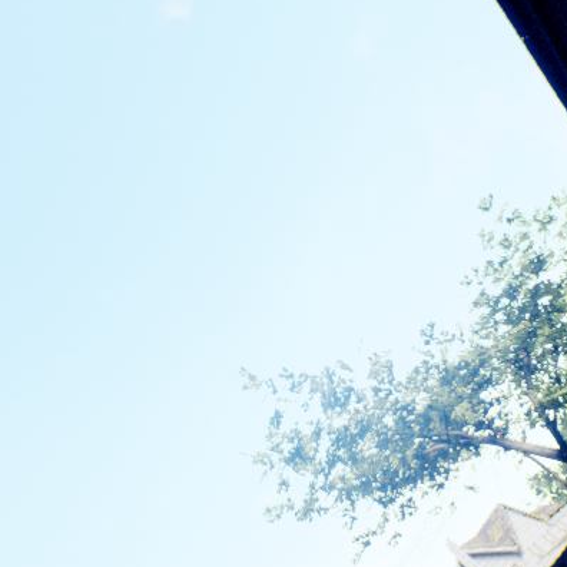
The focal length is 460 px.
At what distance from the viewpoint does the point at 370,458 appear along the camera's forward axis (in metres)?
18.9

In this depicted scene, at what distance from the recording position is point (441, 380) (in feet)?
53.9

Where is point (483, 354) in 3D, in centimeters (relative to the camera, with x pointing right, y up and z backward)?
(868, -316, -1876)

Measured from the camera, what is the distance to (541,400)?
47.3 ft

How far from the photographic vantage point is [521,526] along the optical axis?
4716cm

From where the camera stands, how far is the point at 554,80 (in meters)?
7.29

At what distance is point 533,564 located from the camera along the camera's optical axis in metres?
41.5

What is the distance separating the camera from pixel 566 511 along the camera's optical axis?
54493 mm

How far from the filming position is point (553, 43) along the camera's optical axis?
22.4ft

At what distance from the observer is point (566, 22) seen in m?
6.43

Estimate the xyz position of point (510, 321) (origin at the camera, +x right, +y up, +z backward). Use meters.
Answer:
(9.17, -1.63, -17.53)

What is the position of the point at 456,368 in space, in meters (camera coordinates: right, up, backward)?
(6.79, -3.42, -16.98)
